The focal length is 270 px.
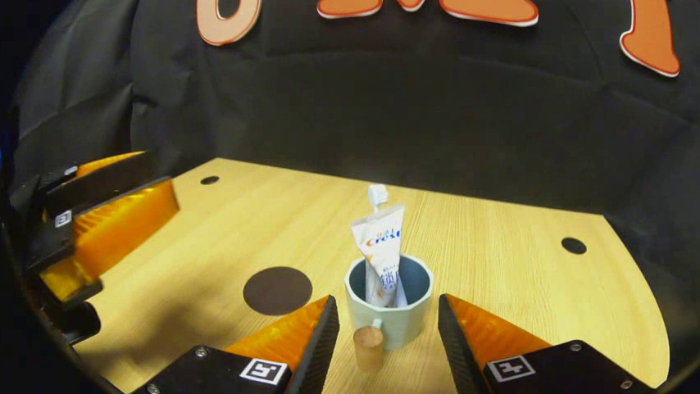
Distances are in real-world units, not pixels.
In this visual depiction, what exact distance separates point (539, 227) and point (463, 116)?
0.825ft

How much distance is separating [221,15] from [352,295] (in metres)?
0.65

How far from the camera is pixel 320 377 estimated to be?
0.09m

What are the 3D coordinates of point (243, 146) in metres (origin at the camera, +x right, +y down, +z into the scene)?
(-0.281, -0.144, 0.631)

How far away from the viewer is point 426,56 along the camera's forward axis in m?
0.33

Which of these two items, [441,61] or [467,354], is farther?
[441,61]

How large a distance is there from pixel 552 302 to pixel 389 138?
39.4 cm

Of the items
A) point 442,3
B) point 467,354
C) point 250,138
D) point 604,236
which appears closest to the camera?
point 467,354

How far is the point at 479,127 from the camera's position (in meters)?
0.37

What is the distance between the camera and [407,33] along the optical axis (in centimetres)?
31.2

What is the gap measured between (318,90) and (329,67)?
0.183ft

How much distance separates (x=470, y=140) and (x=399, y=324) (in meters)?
0.34

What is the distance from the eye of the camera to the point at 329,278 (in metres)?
0.31

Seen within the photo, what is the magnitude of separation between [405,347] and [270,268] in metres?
0.20

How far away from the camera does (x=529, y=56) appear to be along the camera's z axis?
253mm

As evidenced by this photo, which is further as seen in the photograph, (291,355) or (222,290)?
(222,290)

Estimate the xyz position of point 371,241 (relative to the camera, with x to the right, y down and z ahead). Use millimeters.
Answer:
(14, 32, 166)

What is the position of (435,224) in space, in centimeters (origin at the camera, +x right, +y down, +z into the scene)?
(13.6, 5.0, 40.3)

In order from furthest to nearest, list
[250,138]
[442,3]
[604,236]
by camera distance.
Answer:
[250,138] > [604,236] > [442,3]

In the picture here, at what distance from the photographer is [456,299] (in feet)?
0.43

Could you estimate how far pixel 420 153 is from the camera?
45.0 cm

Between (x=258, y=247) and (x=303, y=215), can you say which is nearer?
(x=258, y=247)

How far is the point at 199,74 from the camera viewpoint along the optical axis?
52.6cm
